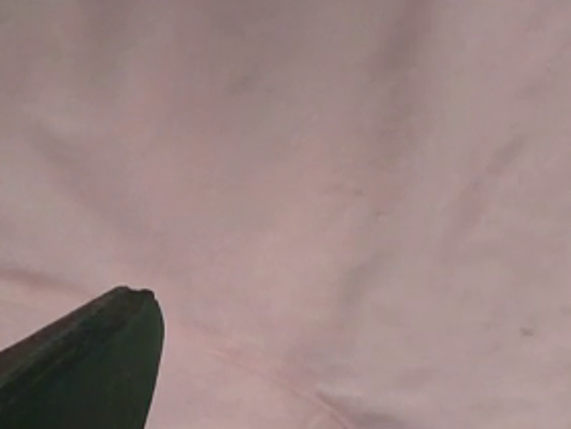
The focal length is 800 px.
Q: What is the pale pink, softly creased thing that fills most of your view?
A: It looks like a piece of fabric.
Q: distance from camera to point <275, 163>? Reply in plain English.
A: About 23.6 cm.
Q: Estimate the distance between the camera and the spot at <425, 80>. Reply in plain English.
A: Approximately 23.3 cm.
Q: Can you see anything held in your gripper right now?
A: Nothing that can be seen
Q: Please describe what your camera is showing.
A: A pale pink, lightly wrinkled cloth fills the view, with a dark green, tapered shape, probably a gripper finger, poking in at the lower left.
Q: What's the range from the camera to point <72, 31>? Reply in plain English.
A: Around 21.2 cm.
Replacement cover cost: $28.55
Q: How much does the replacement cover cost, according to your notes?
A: The replacement cover costs $28.55.
